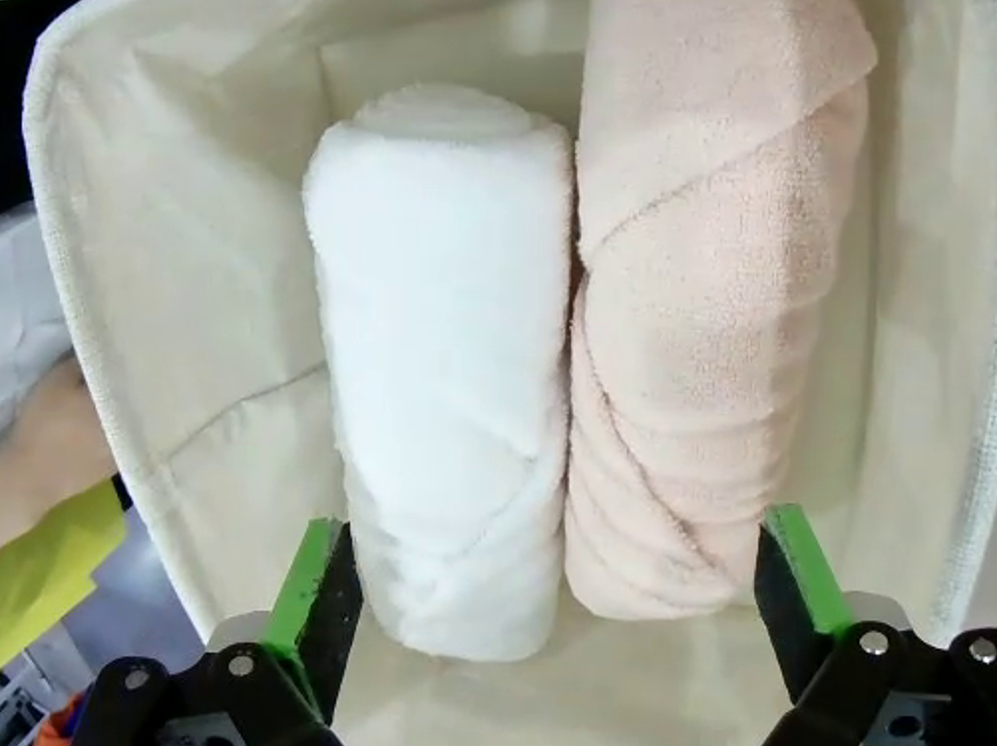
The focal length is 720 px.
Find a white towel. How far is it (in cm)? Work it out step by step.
Location: (442, 357)
Opposite edges: (331, 373), (566, 373)
Size in pixels = 566 - 331 = 235 px
Real size ≈ 6.9 cm
Distance from the camera = focal length * real size / size in pixels = 720 * 6.9 / 235 = 21.1 cm
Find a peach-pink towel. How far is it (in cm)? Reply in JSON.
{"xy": [697, 259], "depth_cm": 17.8}
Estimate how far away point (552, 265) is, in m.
0.191
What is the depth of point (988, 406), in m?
0.105
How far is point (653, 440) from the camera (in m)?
0.202
